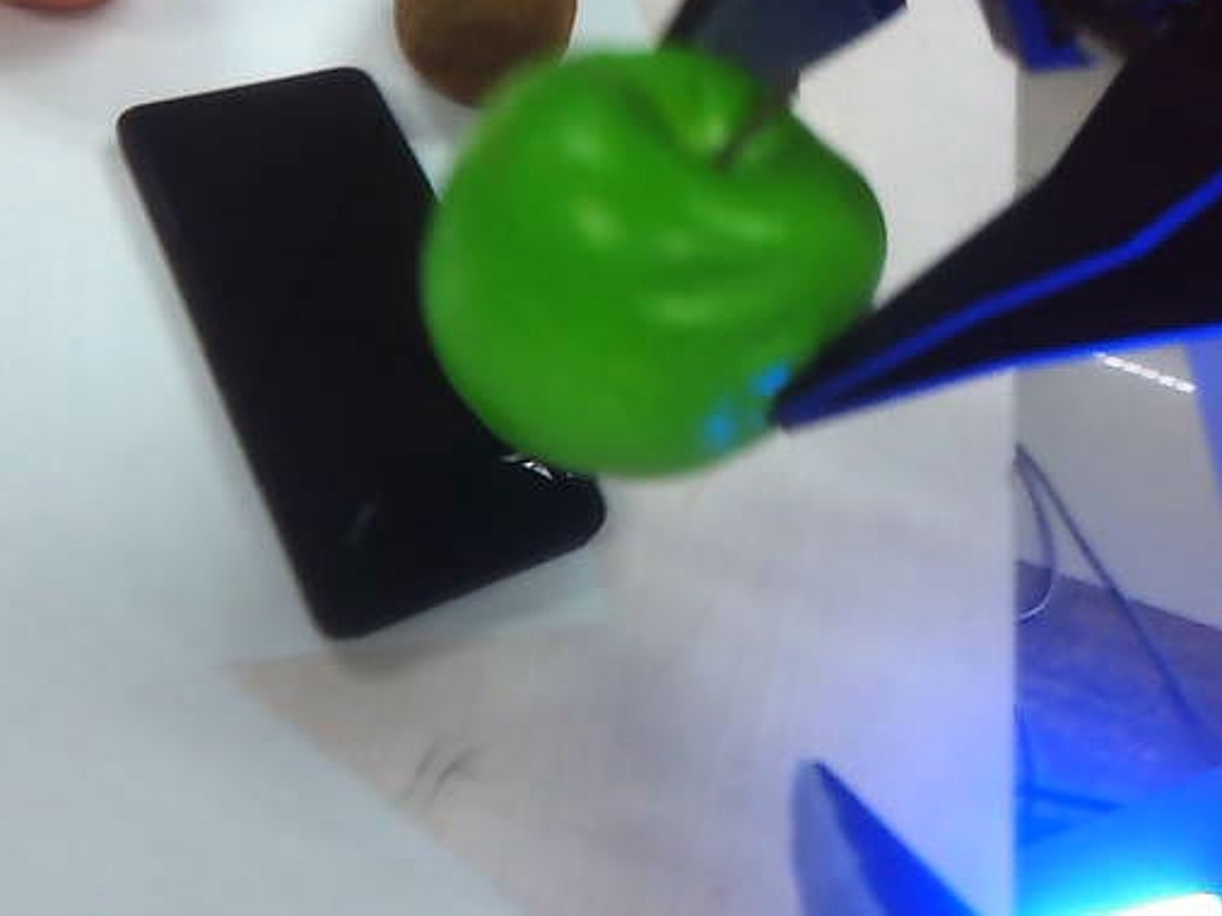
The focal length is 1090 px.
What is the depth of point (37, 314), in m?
0.289
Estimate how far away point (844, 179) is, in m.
0.187
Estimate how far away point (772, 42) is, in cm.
23.4
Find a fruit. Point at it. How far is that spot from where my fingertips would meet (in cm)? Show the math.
Where the fingertips would meet: pixel (366, 778), depth ≈ 9.5 cm
Fruit: pixel (649, 242), depth ≈ 17.5 cm
Ahead = object depth - fingertip depth = 17.5 - 9.5 = 8.0 cm
Right of the fingertips ≈ 3.7 cm
Down from the fingertips ≈ -5.4 cm
Straight-line distance = √(ahead² + right² + down²) = √(8.0² + 3.7² + (-5.4)²) = 10.3 cm
